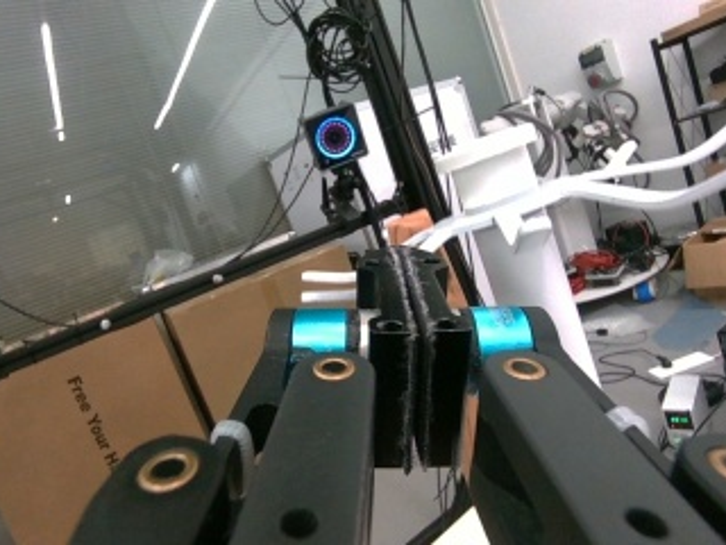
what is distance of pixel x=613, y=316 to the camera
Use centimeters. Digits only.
257
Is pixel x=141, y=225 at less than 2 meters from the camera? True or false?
False
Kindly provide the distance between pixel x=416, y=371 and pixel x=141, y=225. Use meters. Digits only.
2.74
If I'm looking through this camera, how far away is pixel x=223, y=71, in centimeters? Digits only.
278
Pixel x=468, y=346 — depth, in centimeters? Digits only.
8
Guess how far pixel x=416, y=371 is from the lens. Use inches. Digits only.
3
